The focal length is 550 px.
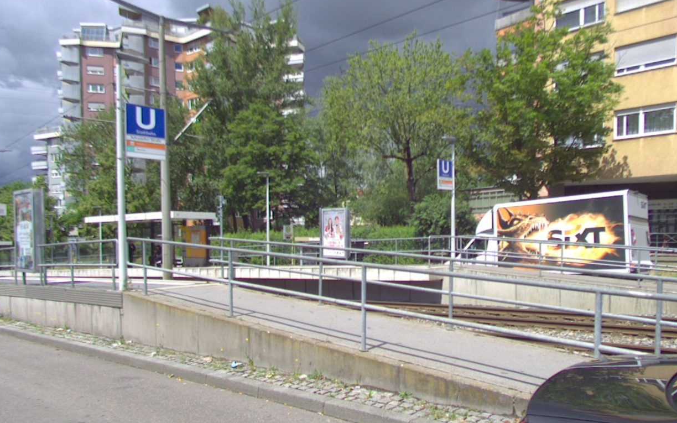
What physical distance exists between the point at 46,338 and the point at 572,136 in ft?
70.2

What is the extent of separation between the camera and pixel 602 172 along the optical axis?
993 inches

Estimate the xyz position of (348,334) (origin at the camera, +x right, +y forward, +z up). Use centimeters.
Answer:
(12, 651, -144)

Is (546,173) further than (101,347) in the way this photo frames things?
Yes

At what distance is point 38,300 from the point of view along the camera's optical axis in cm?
1208

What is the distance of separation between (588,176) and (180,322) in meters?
19.7

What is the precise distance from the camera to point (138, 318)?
29.0ft

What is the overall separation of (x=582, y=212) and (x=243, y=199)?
36.2m

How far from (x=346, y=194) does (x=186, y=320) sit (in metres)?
57.4

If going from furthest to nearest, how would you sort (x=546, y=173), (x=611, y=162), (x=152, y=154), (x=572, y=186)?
1. (x=572, y=186)
2. (x=611, y=162)
3. (x=546, y=173)
4. (x=152, y=154)

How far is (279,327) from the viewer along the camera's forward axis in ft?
22.3

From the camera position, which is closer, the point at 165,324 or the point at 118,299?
the point at 165,324

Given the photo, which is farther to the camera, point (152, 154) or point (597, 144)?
point (597, 144)

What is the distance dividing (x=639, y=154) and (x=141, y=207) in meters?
45.1

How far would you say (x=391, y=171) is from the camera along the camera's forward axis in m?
47.4

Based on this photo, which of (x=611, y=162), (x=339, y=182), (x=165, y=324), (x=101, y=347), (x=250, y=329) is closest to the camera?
(x=250, y=329)

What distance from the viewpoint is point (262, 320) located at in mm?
7149

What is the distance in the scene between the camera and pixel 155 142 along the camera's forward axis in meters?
10.1

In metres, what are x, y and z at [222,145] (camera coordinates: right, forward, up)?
(-11.09, 53.64, 6.06)

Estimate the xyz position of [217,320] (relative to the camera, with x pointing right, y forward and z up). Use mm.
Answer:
(-1618, 7347, -1429)

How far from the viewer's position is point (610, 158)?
24921mm

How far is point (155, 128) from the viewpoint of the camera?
33.1ft

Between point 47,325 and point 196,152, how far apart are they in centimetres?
4002
